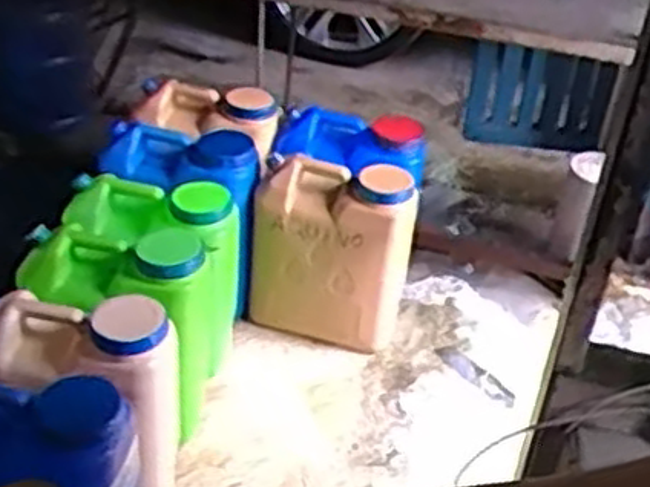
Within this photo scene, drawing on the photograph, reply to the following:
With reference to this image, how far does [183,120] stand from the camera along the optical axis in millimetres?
2354

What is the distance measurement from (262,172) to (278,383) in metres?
0.469

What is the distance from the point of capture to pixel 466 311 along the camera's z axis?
230.5 centimetres

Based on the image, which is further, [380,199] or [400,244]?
[400,244]

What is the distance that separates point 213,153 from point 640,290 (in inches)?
44.11

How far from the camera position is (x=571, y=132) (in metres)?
2.800

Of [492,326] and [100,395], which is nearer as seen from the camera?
[100,395]

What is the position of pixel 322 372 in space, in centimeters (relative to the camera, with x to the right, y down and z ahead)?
(-0.5, 28.3, 217.6)

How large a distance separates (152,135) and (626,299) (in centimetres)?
122.5

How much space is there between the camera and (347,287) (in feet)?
6.930

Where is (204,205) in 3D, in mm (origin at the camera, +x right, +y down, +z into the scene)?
(-233, -73, 1937)

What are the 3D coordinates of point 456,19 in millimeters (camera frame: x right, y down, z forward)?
(284, -486, 2142)

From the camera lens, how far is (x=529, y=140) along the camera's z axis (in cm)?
283.8

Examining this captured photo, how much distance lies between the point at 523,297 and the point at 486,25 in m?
0.665

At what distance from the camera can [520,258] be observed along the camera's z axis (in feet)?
8.120

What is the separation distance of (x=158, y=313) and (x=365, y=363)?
705 millimetres

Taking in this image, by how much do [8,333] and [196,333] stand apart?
402 millimetres

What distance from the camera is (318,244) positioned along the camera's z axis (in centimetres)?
207.2

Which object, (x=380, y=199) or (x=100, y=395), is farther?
(x=380, y=199)

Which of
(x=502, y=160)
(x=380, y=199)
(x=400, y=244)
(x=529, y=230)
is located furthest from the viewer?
(x=502, y=160)

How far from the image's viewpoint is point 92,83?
2.657 meters

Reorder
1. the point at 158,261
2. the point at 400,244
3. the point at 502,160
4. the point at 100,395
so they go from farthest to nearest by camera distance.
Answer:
the point at 502,160 → the point at 400,244 → the point at 158,261 → the point at 100,395

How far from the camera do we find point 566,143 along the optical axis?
2.833 meters
